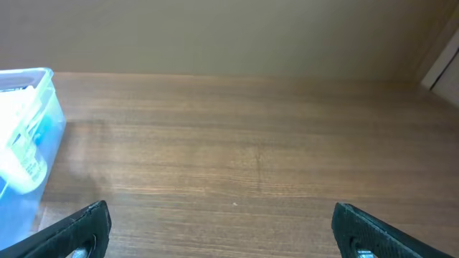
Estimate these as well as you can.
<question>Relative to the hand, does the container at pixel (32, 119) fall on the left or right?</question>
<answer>left</answer>
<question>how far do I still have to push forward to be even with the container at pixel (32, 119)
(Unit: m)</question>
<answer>0.175</answer>
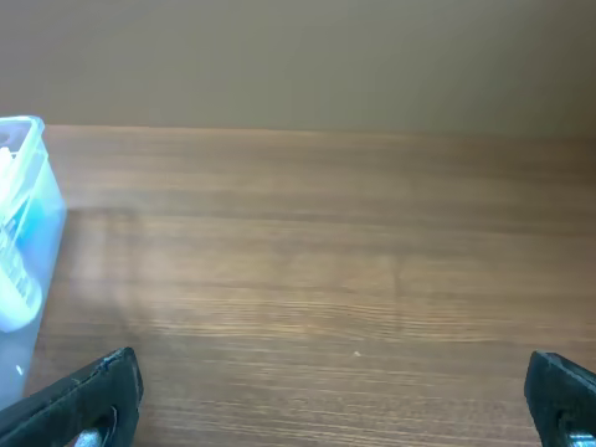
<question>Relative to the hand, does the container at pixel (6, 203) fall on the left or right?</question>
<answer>left</answer>
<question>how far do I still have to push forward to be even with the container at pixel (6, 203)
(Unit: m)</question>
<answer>0.174</answer>
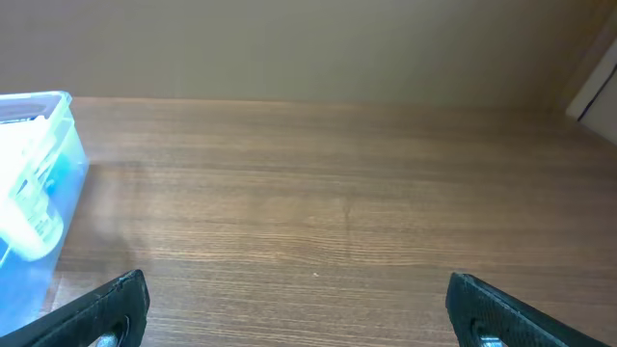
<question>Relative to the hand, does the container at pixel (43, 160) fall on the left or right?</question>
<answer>left</answer>
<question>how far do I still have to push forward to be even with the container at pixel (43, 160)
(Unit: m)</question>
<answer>0.175</answer>
